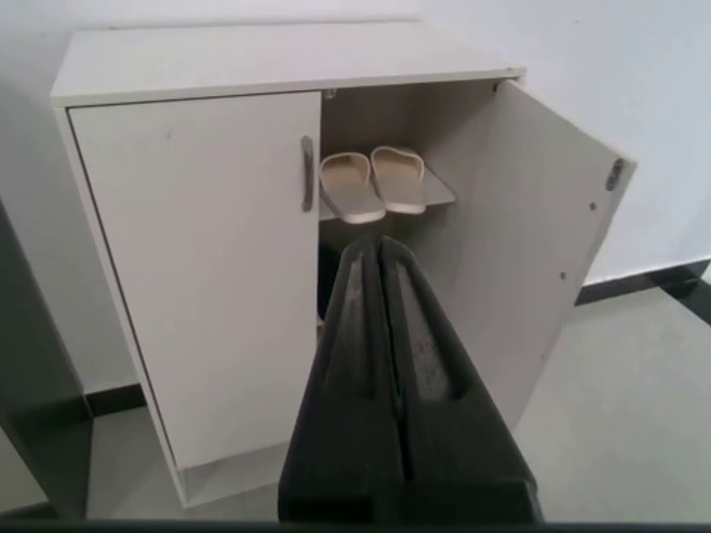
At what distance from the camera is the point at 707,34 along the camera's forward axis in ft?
3.658

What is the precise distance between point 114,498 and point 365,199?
31.87 inches

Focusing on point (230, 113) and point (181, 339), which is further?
point (181, 339)

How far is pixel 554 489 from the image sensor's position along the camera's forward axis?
1.095m

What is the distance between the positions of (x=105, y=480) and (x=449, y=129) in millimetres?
983

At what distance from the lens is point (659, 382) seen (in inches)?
53.11

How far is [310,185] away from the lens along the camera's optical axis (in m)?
0.644

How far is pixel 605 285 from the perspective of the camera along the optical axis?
1.575 meters

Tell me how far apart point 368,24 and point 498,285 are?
47.1 centimetres

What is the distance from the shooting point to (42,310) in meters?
0.888

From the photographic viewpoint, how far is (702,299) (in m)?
1.683

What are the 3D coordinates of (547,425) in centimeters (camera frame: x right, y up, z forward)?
(47.7, -39.7, 121.2)

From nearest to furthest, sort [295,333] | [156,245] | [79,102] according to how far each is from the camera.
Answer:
[79,102] → [156,245] → [295,333]

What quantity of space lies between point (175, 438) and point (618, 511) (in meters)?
0.961

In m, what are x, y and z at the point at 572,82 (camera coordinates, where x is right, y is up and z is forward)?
(0.470, 0.400, 1.066)

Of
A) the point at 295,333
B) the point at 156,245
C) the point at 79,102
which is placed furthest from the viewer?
the point at 295,333

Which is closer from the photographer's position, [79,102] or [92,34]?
[79,102]

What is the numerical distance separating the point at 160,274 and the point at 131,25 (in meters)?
0.391

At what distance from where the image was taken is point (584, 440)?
119.5cm

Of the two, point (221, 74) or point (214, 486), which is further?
point (214, 486)

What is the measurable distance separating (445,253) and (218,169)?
47.9cm

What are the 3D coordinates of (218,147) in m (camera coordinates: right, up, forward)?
(-0.161, 0.140, 0.565)

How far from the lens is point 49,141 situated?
0.769 m
